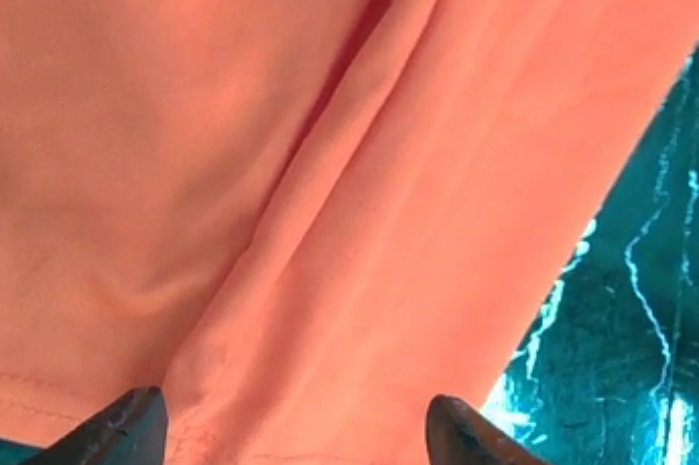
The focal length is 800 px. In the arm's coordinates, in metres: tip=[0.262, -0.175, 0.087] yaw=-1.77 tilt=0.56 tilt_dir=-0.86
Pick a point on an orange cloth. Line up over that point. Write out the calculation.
Orange cloth: pixel (246, 112)
Where the gripper would land: (208, 286)
Error right in the image ≈ 0.013 m
Error up in the image ≈ 0.041 m
Image right, in the arm's axes = (cos(yaw), sin(yaw)) = (cos(-1.77), sin(-1.77)) = (-0.198, -0.980)
Image up, in the arm's axes = (-sin(yaw), cos(yaw)) = (0.980, -0.198)
Move = error right · image right + error up · image up = 0.013 · (-0.198, -0.980) + 0.041 · (0.980, -0.198) = (0.038, -0.021) m
Goal = tip + move = (0.262, -0.175) + (0.038, -0.021) = (0.300, -0.196) m
Length of the move = √(0.038² + (-0.021)²) = 0.043 m
Lined up to begin with (within 0.02 m)? 0.043 ≥ 0.02, so no
